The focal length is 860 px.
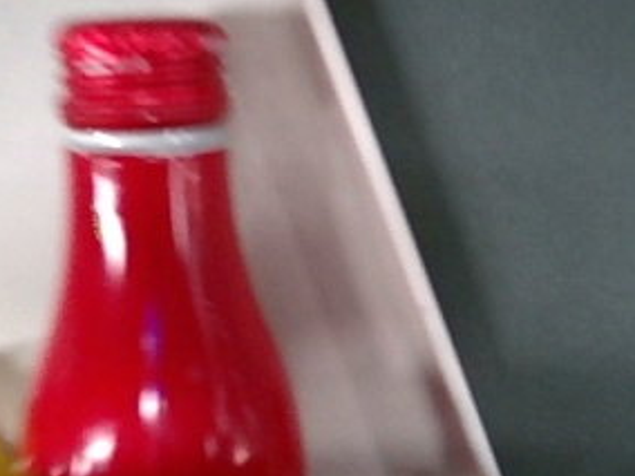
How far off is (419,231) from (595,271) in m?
0.037

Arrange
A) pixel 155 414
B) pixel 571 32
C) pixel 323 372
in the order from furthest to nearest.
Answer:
pixel 323 372 > pixel 571 32 > pixel 155 414

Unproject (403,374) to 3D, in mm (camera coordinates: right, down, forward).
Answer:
(18, 29, 188)

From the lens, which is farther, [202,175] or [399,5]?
[399,5]

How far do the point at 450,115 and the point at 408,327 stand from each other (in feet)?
0.149

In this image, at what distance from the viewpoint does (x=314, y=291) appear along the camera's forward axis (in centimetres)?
18.7

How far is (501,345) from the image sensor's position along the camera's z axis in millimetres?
187

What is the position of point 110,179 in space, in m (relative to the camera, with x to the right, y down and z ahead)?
(-0.035, -0.010, 0.143)

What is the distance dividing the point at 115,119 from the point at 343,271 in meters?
0.065

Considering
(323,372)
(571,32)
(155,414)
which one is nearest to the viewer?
(155,414)

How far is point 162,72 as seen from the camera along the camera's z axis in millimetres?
140

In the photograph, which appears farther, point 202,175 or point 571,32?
point 571,32

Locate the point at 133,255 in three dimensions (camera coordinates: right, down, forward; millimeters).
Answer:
(-31, 3, 145)

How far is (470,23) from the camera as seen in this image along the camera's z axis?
0.174m

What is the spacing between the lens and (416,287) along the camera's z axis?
0.600 feet

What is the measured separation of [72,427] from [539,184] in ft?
0.337

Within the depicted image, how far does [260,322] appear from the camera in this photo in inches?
6.34

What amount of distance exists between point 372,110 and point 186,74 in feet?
0.165

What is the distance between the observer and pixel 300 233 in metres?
0.185

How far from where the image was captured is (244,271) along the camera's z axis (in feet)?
0.523

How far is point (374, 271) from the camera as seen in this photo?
18.4cm

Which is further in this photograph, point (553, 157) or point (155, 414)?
point (553, 157)

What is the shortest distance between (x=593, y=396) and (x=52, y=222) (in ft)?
0.411
